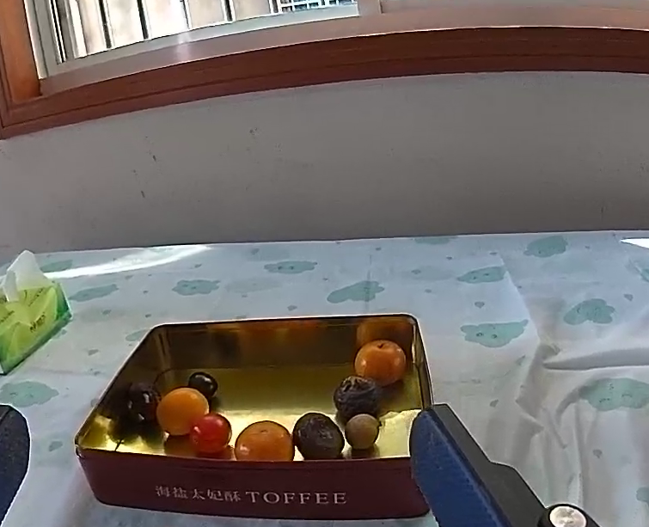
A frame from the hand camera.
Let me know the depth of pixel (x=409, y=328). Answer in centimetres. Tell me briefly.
It's 43.7 centimetres away.
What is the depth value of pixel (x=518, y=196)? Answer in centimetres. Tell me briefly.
78.7 centimetres or so.
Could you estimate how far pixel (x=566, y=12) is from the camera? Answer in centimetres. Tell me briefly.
I'd say 74.2 centimetres.
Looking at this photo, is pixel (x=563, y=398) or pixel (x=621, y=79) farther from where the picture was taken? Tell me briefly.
The farther one is pixel (x=621, y=79).
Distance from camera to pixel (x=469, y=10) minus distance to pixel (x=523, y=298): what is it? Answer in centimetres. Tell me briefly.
My estimate is 25.4 centimetres.
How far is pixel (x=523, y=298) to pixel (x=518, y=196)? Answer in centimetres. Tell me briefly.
Approximately 30.9 centimetres.
